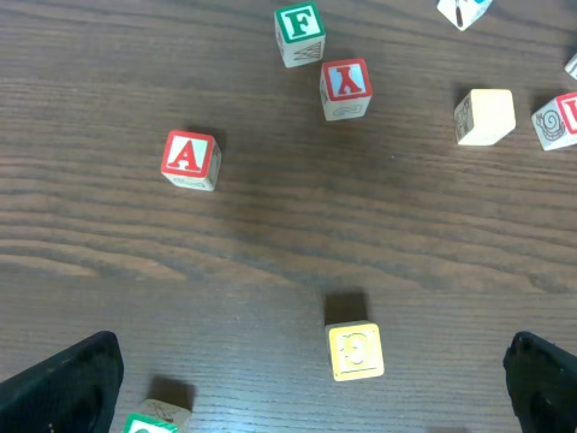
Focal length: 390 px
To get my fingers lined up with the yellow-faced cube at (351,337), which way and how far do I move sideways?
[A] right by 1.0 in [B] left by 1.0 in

[A]

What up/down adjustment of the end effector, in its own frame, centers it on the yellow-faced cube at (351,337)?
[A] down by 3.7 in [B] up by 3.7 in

[A]

